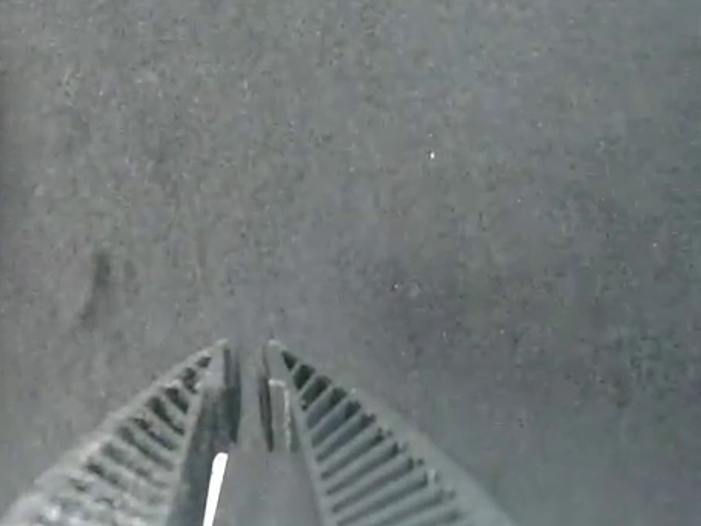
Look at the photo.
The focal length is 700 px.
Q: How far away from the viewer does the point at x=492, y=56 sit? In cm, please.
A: Approx. 19.6 centimeters.
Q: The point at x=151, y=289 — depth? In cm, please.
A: Approx. 18.4 centimeters.
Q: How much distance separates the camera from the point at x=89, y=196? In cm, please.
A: Approx. 18.8 centimeters.
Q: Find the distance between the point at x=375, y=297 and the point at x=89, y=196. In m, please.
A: Approx. 0.083 meters.
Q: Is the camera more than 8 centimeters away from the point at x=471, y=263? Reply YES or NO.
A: YES.
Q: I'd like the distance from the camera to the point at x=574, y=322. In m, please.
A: Approx. 0.182 meters.
